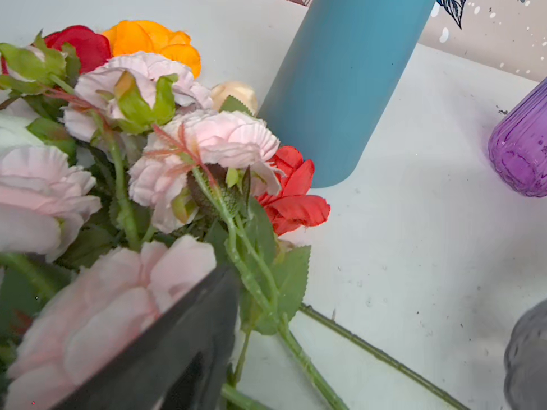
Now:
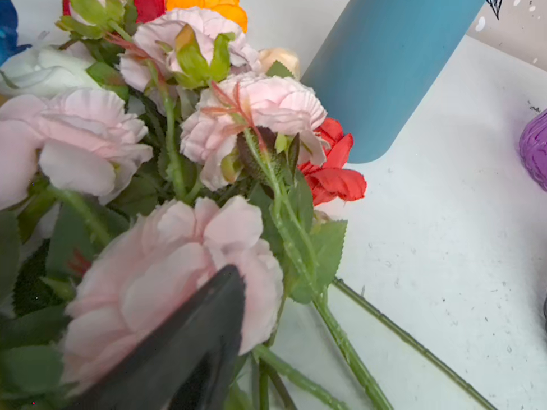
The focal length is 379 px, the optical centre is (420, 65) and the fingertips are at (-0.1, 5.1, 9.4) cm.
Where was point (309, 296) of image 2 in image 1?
[274, 326]
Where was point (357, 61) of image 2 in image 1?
[311, 87]
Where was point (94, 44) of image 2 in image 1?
[36, 100]
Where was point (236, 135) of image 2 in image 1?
[185, 175]
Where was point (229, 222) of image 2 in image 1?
[178, 262]
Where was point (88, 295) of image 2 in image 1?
[29, 355]
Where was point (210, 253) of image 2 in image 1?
[154, 296]
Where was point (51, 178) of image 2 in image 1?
out of view
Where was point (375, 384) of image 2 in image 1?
[345, 406]
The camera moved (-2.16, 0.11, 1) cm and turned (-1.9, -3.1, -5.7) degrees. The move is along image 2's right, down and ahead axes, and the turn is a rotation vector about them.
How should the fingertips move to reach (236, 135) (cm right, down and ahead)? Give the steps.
Match in image 1: (185, 175)
Lens distortion: small
With the camera's turn undone = (185, 175) rotated by (1.9, 3.1, 5.7) degrees = (206, 136)
Disparity in x = 206 - 236 = -30 px
Pixels from centre = 206 - 420 = -214 px
Depth = (focal length * move right - pixels from centre * move ahead) / disparity = (379 * (-2.16) - (-214) * 1) / (-30) = (-818.64 - (-214)) / (-30) = -604.64 / (-30) = 20.2 cm
Right of the camera ≈ -9.8 cm
Down from the camera ≈ 3.5 cm
Offset = (right, down, depth) - fingertips = (-9.8, 3.5, 20.2) - (-0.1, 5.1, 9.4) = (-9.7, -1.6, 10.8) cm
Between the fingers? no
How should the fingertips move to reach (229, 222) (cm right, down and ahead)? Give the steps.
Match in image 1: (178, 262)
Lens distortion: small
With the camera's turn undone = (178, 262) rotated by (1.9, 3.1, 5.7) degrees = (193, 218)
Disparity in x = 193 - 229 = -36 px
Pixels from centre = 193 - 420 = -227 px
Depth = (focal length * move right - pixels from centre * move ahead) / disparity = (379 * (-2.16) - (-227) * 1) / (-36) = (-818.64 - (-227)) / (-36) = -591.64 / (-36) = 16.4 cm
Right of the camera ≈ -8.3 cm
Down from the camera ≈ 6.4 cm
Offset = (right, down, depth) - fingertips = (-8.3, 6.4, 16.4) - (-0.1, 5.1, 9.4) = (-8.2, 1.3, 7.0) cm
Between the fingers? no
